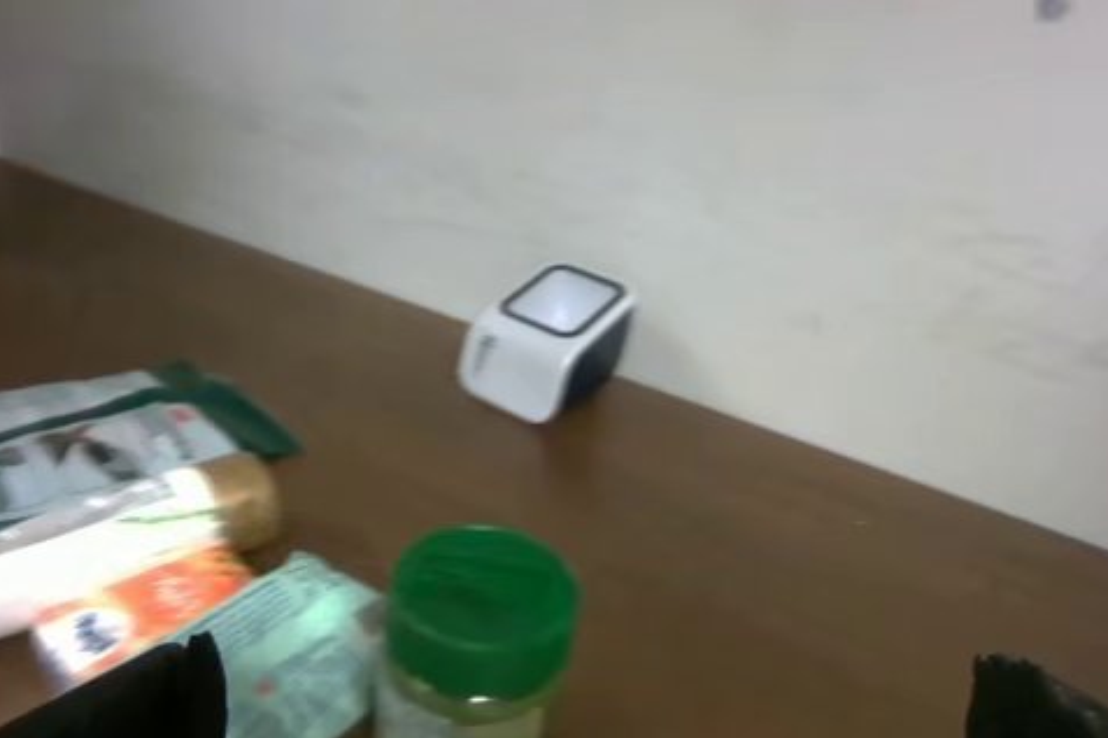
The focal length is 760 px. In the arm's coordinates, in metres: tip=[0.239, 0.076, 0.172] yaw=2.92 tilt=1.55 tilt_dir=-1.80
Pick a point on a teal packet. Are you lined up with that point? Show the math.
Teal packet: pixel (299, 627)
Where the gripper would land if lowered straight down: below the picture
Offset right in the picture ≈ -0.085 m
Offset up in the picture ≈ 0.156 m
Picture right, in the arm's axes = (cos(yaw), sin(yaw)) = (cos(2.92), sin(2.92)) = (-0.976, 0.220)
Picture up, in the arm's axes = (-sin(yaw), cos(yaw)) = (-0.220, -0.976)
Move = offset right × picture right + offset up × picture up = -0.085 × (-0.976, 0.220) + 0.156 × (-0.220, -0.976) = (0.049, -0.171) m
New position = tip + move = (0.239, 0.076) + (0.049, -0.171) = (0.288, -0.095) m
Length of the move = √(0.049² + (-0.171)²) = 0.178 m
Lined up (within 0.02 m)? 0.178 ≥ 0.02, so no
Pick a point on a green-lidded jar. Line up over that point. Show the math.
Green-lidded jar: pixel (480, 629)
Where the gripper would land if lowered straight down: below the picture
Offset right in the picture ≈ -0.015 m
Offset up in the picture ≈ 0.119 m
Picture right, in the arm's axes = (cos(yaw), sin(yaw)) = (cos(2.92), sin(2.92)) = (-0.976, 0.220)
Picture up, in the arm's axes = (-sin(yaw), cos(yaw)) = (-0.220, -0.976)
Move = offset right × picture right + offset up × picture up = -0.015 × (-0.976, 0.220) + 0.119 × (-0.220, -0.976) = (-0.012, -0.119) m
New position = tip + move = (0.239, 0.076) + (-0.012, -0.119) = (0.227, -0.043) m
Length of the move = √((-0.012)² + (-0.119)²) = 0.120 m
Lined up to begin with (within 0.02 m)? 0.120 ≥ 0.02, so no
